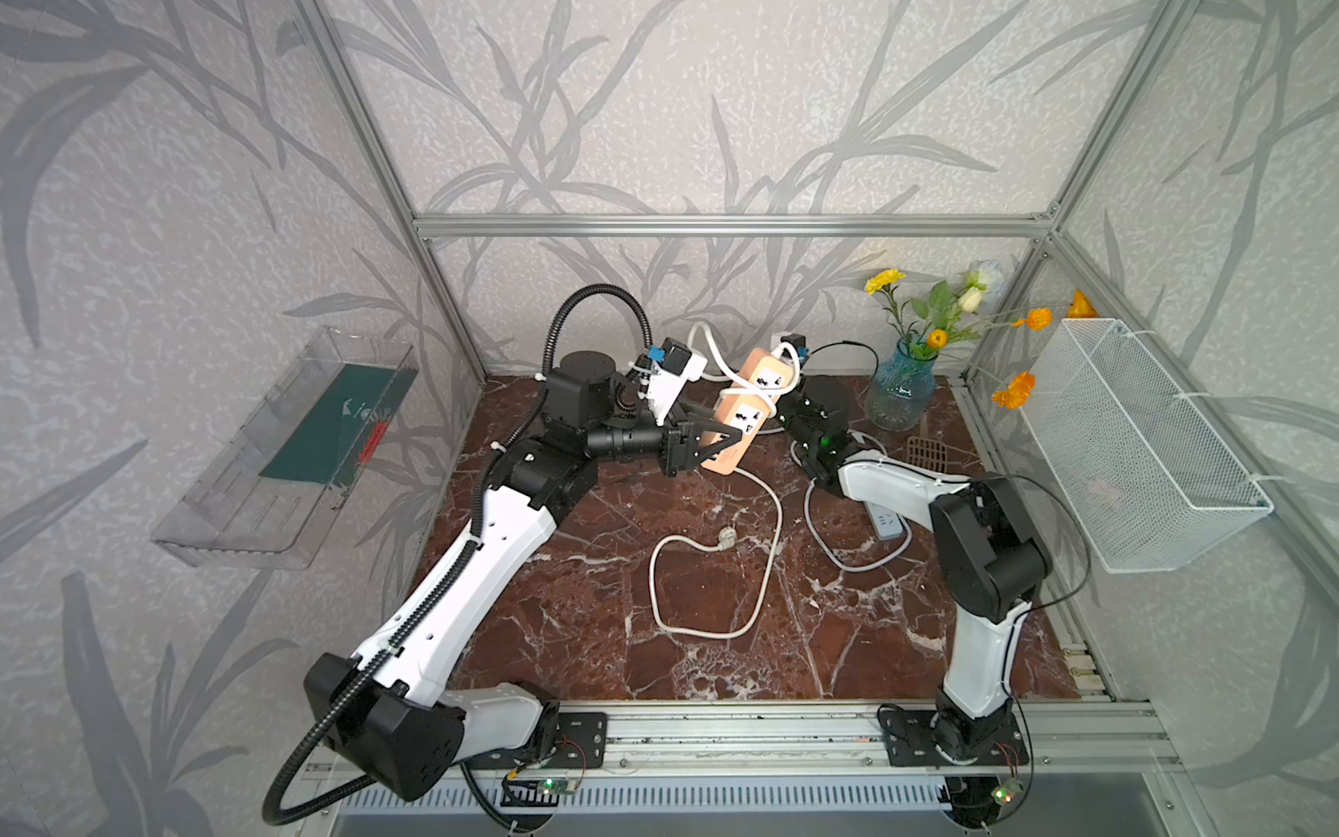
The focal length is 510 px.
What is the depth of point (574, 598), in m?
0.892
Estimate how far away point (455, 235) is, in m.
0.990
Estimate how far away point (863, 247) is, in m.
1.029
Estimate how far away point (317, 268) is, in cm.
75.9
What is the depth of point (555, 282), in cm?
107.8
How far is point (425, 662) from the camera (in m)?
0.398
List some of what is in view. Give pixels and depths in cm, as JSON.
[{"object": "artificial flower bouquet", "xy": [928, 327], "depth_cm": 101.8}, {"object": "blue glass vase", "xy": [901, 390], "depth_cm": 104.8}, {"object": "aluminium frame back bar", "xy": [1009, 227], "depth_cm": 96.2}, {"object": "green book in tray", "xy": [333, 439], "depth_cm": 68.6}]
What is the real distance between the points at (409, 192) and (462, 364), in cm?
39.4
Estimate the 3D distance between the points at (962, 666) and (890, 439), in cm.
57.5
